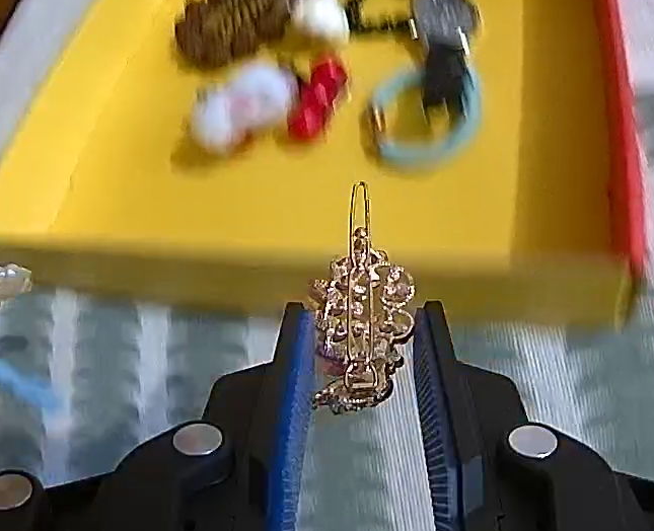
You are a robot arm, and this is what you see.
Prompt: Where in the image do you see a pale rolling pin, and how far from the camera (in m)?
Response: No pale rolling pin in this image

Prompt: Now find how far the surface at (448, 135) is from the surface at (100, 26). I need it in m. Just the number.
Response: 0.259

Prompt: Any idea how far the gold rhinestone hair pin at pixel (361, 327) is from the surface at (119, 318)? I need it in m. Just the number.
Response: 0.241

